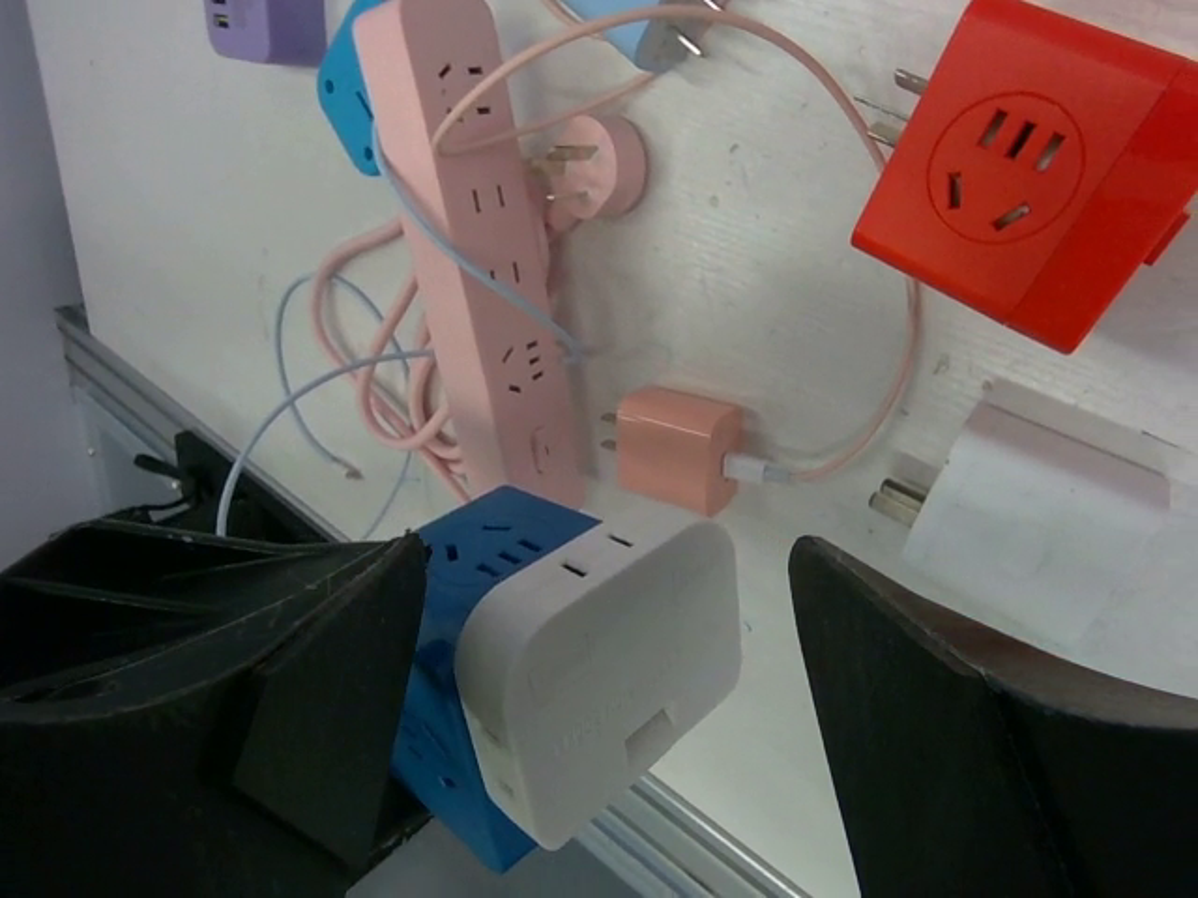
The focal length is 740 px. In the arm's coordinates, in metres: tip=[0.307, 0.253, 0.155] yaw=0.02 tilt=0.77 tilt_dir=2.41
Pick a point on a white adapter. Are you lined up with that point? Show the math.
White adapter: at (592, 659)
Spot straight below the gripper: (607, 549)
Error right in the picture ≈ 0.008 m (measured parallel to the ground, though from here the point appears left of the landing spot)
Error up in the picture ≈ -0.014 m
Picture right, in the arm's axes = (cos(yaw), sin(yaw)) = (cos(0.02), sin(0.02)) = (1.000, 0.020)
Picture up, in the arm's axes = (-sin(yaw), cos(yaw)) = (-0.020, 1.000)
Move = error right * picture right + error up * picture up = 0.008 * (1.000, 0.020) + (-0.014) * (-0.020, 1.000) = (0.008, -0.014) m
New position = tip + move = (0.307, 0.253) + (0.008, -0.014) = (0.315, 0.239) m
Distance to move = sqrt(0.008^2 + (-0.014)^2) = 0.016 m
Lined up (within 0.02 m)? 0.016 < 0.02, so yes
